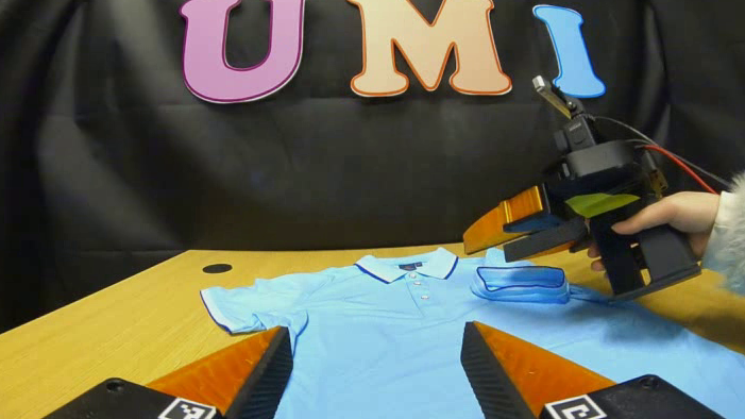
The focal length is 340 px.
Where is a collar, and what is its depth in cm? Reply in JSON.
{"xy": [437, 262], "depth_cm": 48.6}
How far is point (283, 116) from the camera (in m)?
0.630
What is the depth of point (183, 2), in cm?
58.7
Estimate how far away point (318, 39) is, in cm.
62.0
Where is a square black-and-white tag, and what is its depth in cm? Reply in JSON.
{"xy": [187, 413], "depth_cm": 5.9}
